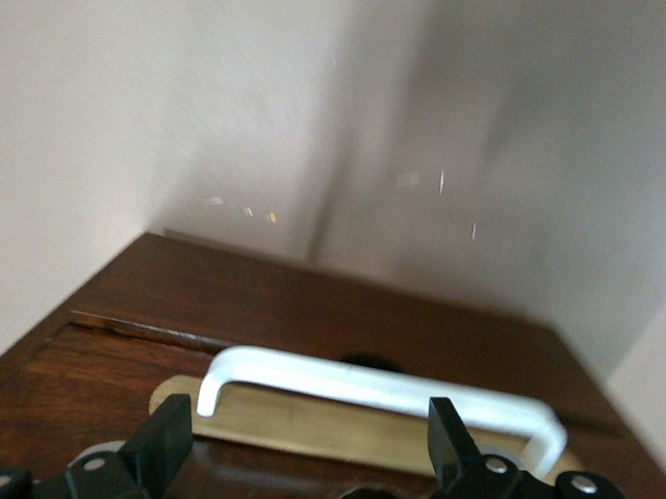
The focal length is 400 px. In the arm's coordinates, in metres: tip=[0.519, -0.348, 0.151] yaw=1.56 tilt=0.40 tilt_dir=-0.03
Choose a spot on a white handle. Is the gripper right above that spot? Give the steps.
White handle: at (380, 390)
Where the gripper would land: (323, 237)
Offset right in the picture ≈ 0.029 m
Offset up in the picture ≈ 0.003 m
Picture right, in the arm's axes = (cos(yaw), sin(yaw)) = (cos(1.56), sin(1.56)) = (0.011, 1.000)
Picture up, in the arm's axes = (-sin(yaw), cos(yaw)) = (-1.000, 0.011)
Move = offset right × picture right + offset up × picture up = 0.029 × (0.011, 1.000) + 0.003 × (-1.000, 0.011) = (-0.003, 0.029) m
Goal = tip + move = (0.519, -0.348) + (-0.003, 0.029) = (0.516, -0.319) m
Distance to move = √((-0.003)² + 0.029²) = 0.029 m
Lined up (within 0.02 m)? 0.029 ≥ 0.02, so no
